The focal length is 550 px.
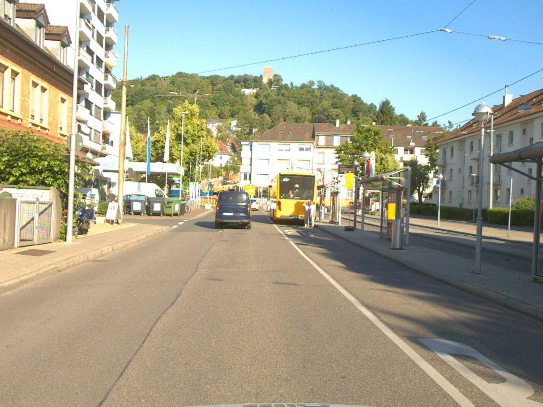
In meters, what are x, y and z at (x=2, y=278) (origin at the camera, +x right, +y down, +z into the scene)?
(-4.94, 1.32, 9.95)

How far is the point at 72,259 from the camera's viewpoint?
13.6m

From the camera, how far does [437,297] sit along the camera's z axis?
31.6 ft

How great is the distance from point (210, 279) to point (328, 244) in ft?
36.4

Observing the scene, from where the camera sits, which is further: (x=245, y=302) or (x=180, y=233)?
(x=180, y=233)

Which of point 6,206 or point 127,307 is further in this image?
point 6,206

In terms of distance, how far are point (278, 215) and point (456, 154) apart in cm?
4556

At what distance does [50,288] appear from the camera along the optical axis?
388 inches

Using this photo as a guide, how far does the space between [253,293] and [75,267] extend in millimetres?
5808

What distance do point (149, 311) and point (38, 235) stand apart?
367 inches

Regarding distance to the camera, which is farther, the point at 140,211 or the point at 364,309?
the point at 140,211

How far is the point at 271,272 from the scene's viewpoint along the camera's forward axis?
12315mm

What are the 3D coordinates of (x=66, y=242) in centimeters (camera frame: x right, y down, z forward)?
(-657, 118, 1740)

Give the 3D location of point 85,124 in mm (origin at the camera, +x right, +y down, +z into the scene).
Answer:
(-19514, -7881, 56978)

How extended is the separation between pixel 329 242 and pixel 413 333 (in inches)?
612

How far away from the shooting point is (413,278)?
40.2 feet

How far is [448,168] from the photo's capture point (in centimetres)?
7609

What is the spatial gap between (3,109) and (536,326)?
857 inches

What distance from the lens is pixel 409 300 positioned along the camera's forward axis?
9248 millimetres

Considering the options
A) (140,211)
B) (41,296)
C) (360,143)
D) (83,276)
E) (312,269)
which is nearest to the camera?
(41,296)

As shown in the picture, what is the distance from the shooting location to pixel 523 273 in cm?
1256

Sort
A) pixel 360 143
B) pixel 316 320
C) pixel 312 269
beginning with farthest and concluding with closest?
pixel 360 143
pixel 312 269
pixel 316 320

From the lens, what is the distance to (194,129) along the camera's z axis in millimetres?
77948
